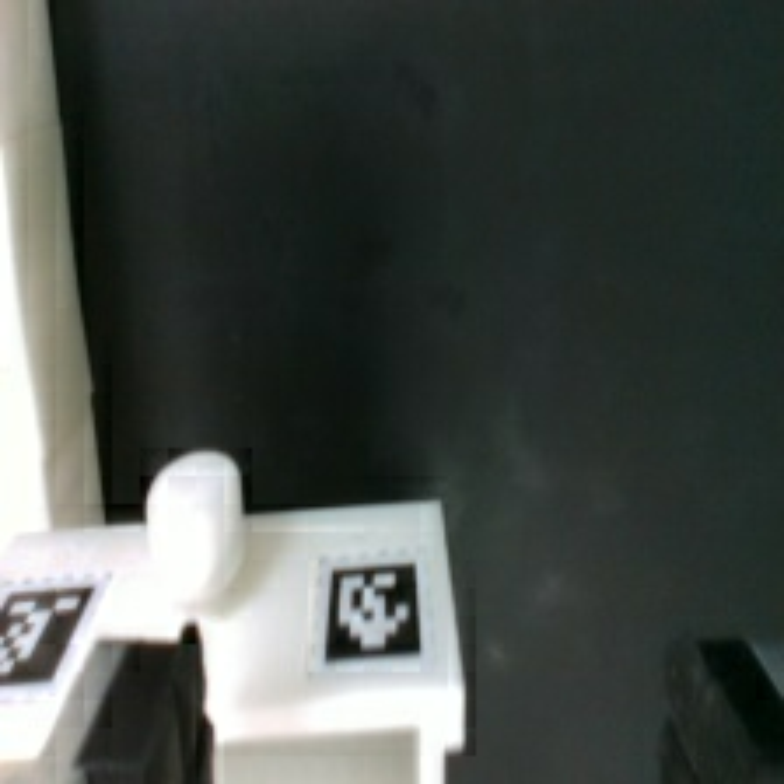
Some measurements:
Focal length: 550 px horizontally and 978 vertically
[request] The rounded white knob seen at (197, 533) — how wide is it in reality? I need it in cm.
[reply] 2.0 cm
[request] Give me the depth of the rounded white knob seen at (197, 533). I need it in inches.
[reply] 4.7 in
